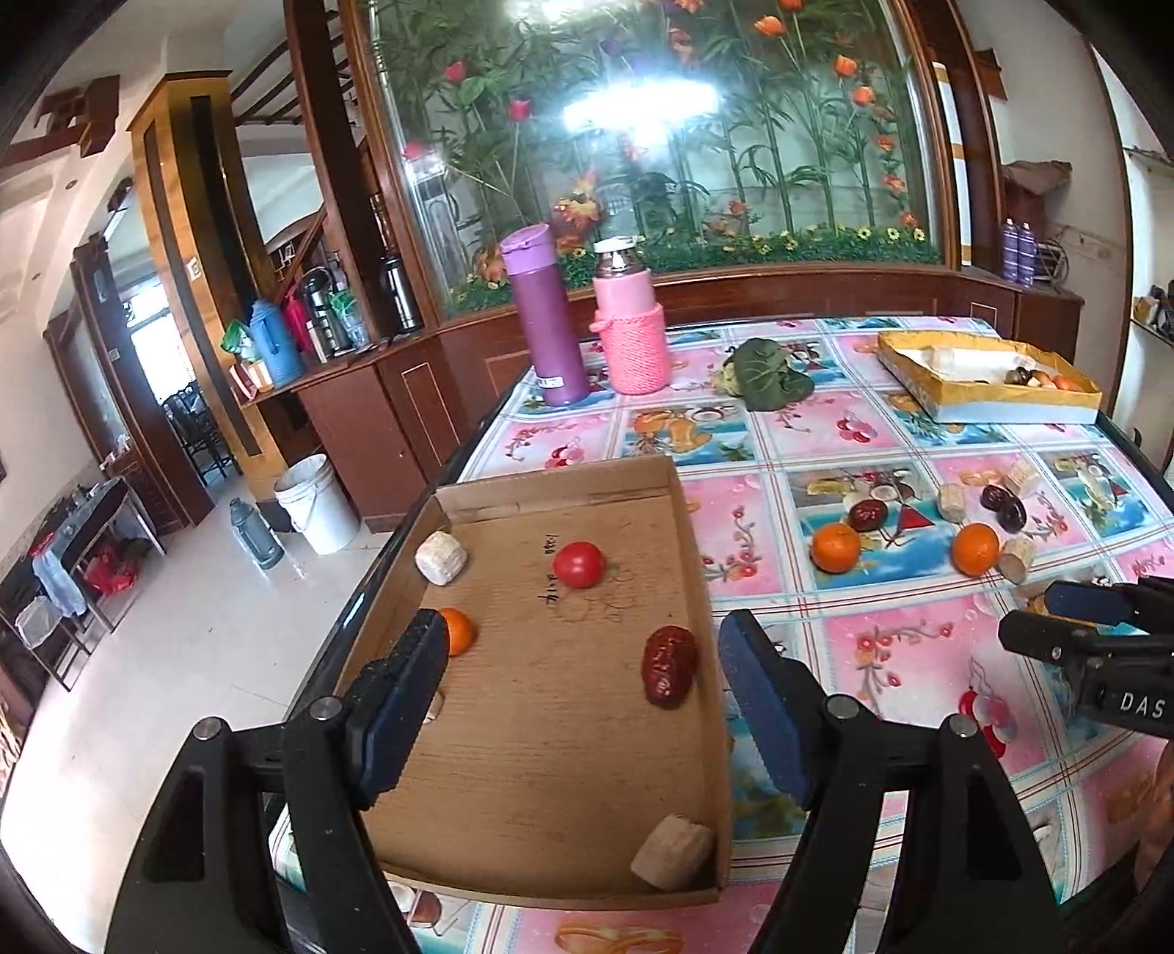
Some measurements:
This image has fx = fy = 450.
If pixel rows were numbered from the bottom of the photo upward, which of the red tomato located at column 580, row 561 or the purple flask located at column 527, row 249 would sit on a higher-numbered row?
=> the purple flask
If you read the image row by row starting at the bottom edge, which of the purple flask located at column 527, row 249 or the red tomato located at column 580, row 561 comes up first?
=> the red tomato
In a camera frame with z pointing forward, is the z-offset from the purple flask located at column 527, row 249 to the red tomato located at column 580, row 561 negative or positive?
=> negative
